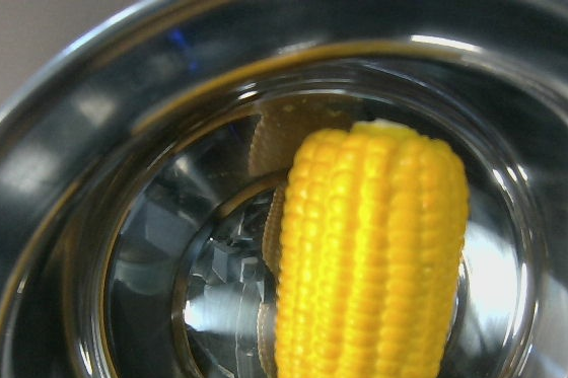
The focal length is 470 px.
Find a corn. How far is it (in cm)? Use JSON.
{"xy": [375, 212], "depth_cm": 11.6}
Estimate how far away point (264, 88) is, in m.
0.152
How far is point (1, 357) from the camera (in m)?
0.117
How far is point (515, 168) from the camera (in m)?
0.174
